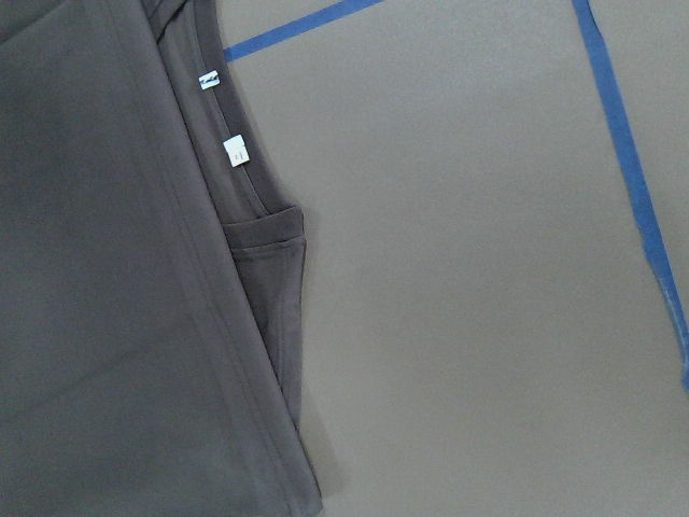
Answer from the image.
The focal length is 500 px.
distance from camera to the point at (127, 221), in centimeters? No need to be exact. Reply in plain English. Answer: The camera is 35 centimeters from the point at (127, 221).
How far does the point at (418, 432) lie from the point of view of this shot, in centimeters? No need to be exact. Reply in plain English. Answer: Close to 29 centimeters.
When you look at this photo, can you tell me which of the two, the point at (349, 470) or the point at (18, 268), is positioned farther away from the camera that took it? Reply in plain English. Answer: The point at (18, 268).
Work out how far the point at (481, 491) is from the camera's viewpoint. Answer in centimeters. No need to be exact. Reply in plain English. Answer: It's 28 centimeters away.
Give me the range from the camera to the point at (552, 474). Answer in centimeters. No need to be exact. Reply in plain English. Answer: I'd estimate 27 centimeters.
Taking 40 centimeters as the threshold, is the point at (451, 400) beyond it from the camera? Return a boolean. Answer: False
